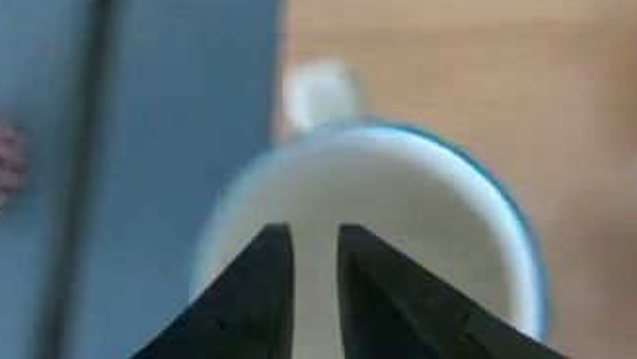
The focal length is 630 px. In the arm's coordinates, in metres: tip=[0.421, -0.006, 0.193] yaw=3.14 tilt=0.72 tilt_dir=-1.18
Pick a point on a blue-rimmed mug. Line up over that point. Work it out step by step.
Blue-rimmed mug: pixel (365, 172)
Spot straight below the gripper: (419, 306)
Error right in the image ≈ 0.004 m
Error up in the image ≈ 0.023 m
Image right, in the arm's axes = (cos(yaw), sin(yaw)) = (cos(3.14), sin(3.14)) = (-1.000, 0.002)
Image up, in the arm's axes = (-sin(yaw), cos(yaw)) = (-0.002, -1.000)
Move = error right × image right + error up × image up = 0.004 × (-1.000, 0.002) + 0.023 × (-0.002, -1.000) = (-0.004, -0.023) m
Target = tip + move = (0.421, -0.006) + (-0.004, -0.023) = (0.417, -0.029) m
Length of the move = √((-0.004)² + (-0.023)²) = 0.023 m
Lined up to begin with (within 0.02 m)? 0.023 ≥ 0.02, so no
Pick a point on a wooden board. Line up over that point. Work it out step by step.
Wooden board: pixel (495, 28)
Spot straight below the gripper: (419, 306)
Error right in the image ≈ 0.044 m
Error up in the image ≈ 0.105 m
Image right, in the arm's axes = (cos(yaw), sin(yaw)) = (cos(3.14), sin(3.14)) = (-1.000, 0.002)
Image up, in the arm's axes = (-sin(yaw), cos(yaw)) = (-0.002, -1.000)
Move = error right × image right + error up × image up = 0.044 × (-1.000, 0.002) + 0.105 × (-0.002, -1.000) = (-0.044, -0.105) m
Target = tip + move = (0.421, -0.006) + (-0.044, -0.105) = (0.377, -0.111) m
Length of the move = √((-0.044)² + (-0.105)²) = 0.114 m
Lined up to begin with (within 0.02 m)? 0.114 ≥ 0.02, so no
